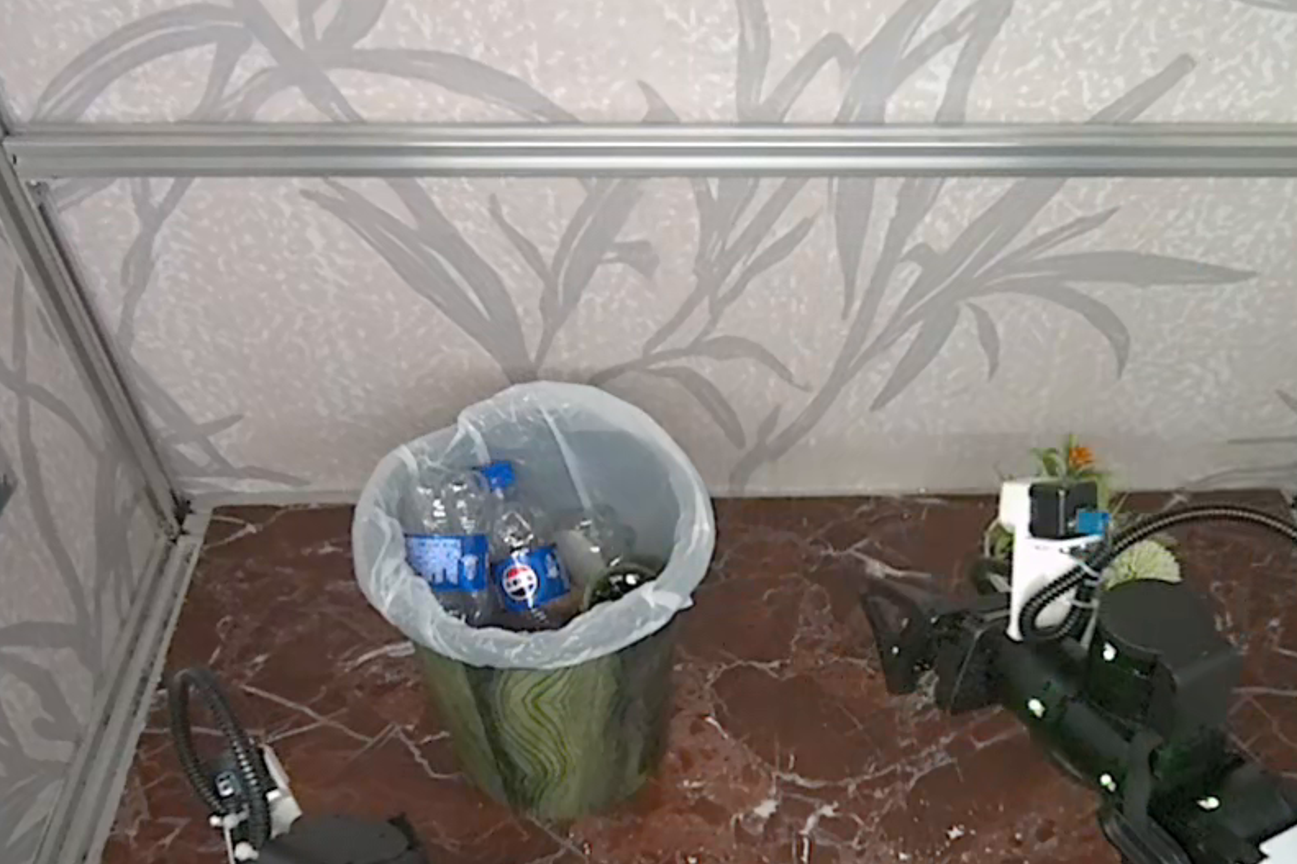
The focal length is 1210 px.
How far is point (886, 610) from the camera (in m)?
0.743
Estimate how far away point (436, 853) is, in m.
0.985
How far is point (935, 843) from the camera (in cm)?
98.8
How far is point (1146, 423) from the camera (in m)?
1.214
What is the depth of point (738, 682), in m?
1.092
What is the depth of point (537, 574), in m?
0.918
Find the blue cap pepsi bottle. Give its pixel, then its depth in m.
(530, 579), 0.917 m
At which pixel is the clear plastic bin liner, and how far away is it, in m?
(574, 448), 0.946 m
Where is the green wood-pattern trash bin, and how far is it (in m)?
(571, 741), 0.904 m
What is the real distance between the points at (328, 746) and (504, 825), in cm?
18.2
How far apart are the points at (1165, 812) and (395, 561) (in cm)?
52.2
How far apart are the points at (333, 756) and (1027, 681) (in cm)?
61.9
